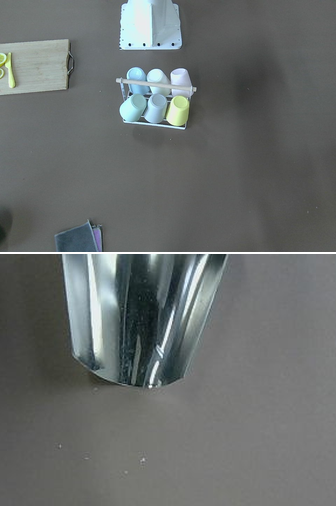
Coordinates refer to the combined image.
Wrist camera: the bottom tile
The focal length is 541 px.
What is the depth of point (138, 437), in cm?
34.5
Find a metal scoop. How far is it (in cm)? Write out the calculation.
Position in the image: (143, 275)
Edges: (63, 279), (220, 279)
Span in pixels = 220 - 63 = 157 px
Real span ≈ 8.9 cm
Depth = focal length × real span / span in pixels = 541 × 8.9 / 157 = 30.7 cm
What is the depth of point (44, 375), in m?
0.342
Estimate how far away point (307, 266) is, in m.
0.331
